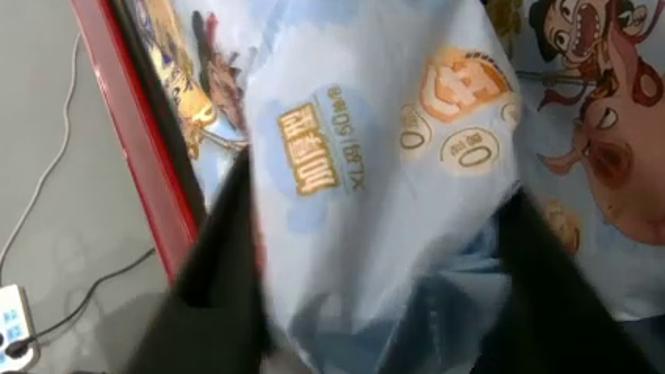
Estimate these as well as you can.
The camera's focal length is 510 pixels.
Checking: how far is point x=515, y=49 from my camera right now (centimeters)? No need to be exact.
Point x=515, y=49 sits about 17 cm away.
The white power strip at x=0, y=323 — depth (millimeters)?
Around 1020 mm.
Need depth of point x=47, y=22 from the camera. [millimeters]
Maybe 1338 mm.
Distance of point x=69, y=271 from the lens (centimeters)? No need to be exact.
The depth is 105 cm.
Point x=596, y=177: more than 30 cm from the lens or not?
No.
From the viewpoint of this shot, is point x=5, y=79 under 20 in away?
No.
